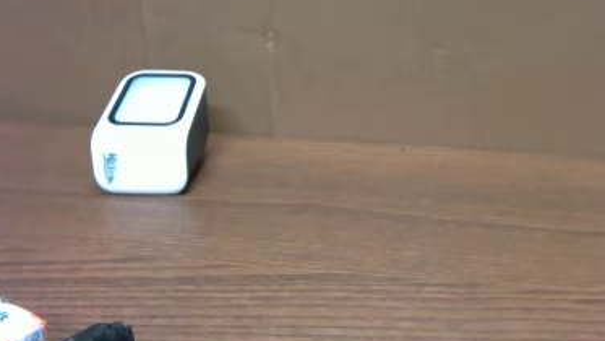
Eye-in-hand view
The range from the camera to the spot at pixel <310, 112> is 25.1 inches.
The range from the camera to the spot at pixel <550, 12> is 20.5 inches.
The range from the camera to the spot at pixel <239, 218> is 19.4 inches.
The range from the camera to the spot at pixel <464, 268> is 16.0 inches.
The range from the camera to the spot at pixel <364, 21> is 22.6 inches.
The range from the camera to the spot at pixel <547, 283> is 15.1 inches.
